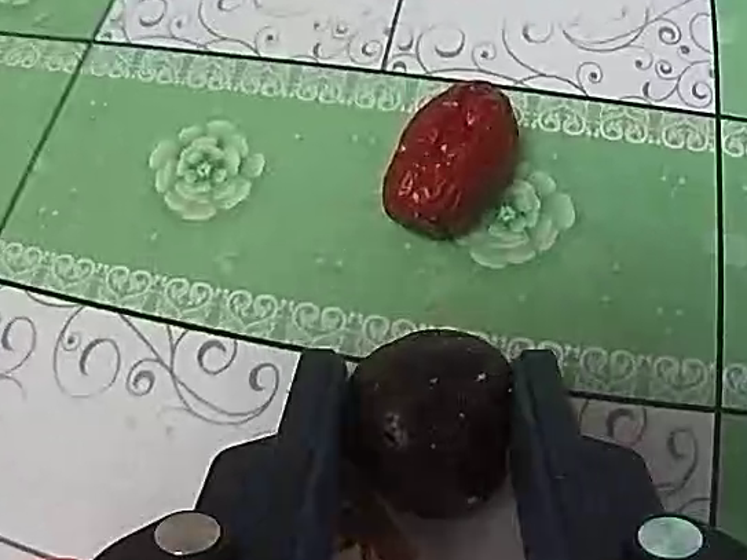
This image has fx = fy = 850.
- object length the red date: 0.030 m
- the red date measured width: 0.021 m
- farther object (the red date | the dark wrinkled fruit): the red date
